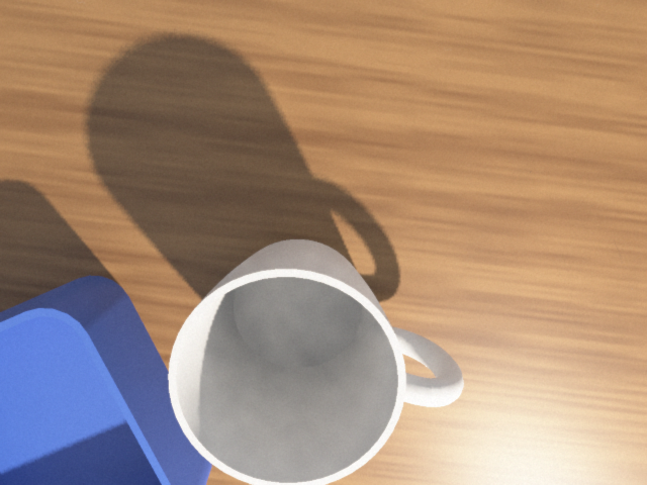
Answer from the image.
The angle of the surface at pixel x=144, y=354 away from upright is 0°.
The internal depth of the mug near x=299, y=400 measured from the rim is 7.7 centimetres.
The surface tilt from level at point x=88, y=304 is 90°.
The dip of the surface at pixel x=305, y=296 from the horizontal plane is 0°.
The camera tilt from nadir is 12°.
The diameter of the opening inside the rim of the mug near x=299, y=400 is 7.2 centimetres.
